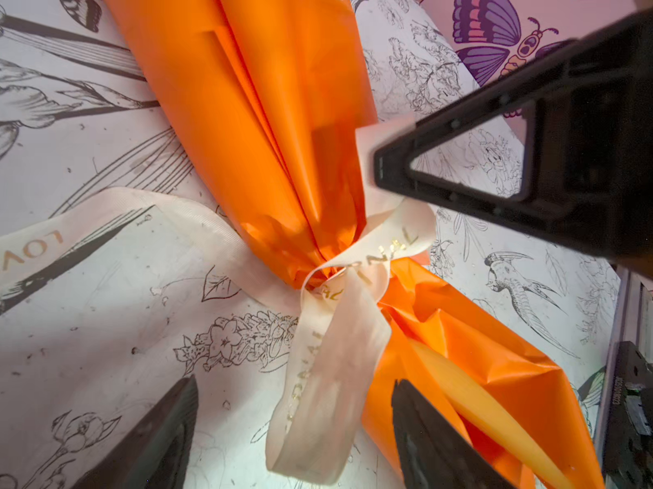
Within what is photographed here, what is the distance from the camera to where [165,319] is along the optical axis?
0.467 ft

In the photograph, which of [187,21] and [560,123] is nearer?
[560,123]

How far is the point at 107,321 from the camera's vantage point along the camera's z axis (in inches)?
5.03

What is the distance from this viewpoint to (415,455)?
3.32 inches

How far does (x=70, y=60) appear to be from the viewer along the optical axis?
0.527ft

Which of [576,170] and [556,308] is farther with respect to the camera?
[556,308]

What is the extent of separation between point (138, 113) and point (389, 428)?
231 mm

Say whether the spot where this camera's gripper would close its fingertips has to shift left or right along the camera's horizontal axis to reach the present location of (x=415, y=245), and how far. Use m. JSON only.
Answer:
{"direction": "right", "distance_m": 0.054}

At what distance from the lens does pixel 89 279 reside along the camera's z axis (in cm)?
12.9

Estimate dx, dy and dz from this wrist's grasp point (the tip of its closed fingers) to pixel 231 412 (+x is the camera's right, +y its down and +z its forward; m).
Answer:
(-0.040, 0.036, 0.051)

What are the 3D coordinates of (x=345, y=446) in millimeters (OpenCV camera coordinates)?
(6, 66, 99)

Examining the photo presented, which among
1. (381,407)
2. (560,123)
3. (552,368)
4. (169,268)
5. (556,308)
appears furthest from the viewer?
(556,308)

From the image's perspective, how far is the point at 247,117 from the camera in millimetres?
144

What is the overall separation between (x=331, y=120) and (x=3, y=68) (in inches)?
7.78

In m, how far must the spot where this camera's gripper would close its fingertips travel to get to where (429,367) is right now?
0.07

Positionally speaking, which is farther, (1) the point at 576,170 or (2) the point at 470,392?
(2) the point at 470,392

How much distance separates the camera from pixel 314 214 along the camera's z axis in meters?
0.15

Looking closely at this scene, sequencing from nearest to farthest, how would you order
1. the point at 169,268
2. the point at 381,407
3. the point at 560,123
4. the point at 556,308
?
the point at 560,123 < the point at 381,407 < the point at 169,268 < the point at 556,308

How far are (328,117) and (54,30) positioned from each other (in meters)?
0.20

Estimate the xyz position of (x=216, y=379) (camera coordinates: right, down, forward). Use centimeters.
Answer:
(-6.1, 7.0, 14.6)

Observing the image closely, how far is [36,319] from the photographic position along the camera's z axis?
0.371 feet

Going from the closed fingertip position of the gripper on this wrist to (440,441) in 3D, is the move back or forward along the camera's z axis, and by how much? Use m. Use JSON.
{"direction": "back", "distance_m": 0.024}

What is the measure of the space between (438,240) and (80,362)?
0.30 metres

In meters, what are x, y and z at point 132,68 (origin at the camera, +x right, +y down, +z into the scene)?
(-0.142, -0.121, 0.183)

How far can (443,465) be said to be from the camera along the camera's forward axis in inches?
2.66

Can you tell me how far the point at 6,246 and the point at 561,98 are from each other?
237 millimetres

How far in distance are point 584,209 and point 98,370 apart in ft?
0.67
